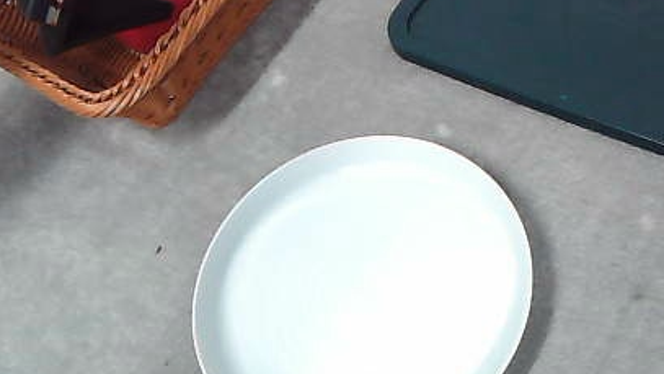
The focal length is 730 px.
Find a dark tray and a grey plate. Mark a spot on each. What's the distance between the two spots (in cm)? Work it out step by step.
Dark tray: pixel (619, 35), depth ≈ 41.7 cm
Grey plate: pixel (362, 296), depth ≈ 40.0 cm
Gap across the image ≈ 20.7 cm
Depth gap = 41.7 - 40.0 = 1.7 cm
Straight-line distance = √(gap across the image² + depth gap²) = √(20.7² + 1.7²) = 20.8 cm
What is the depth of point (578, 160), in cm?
39.8
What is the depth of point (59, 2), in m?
0.43
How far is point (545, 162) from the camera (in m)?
0.40
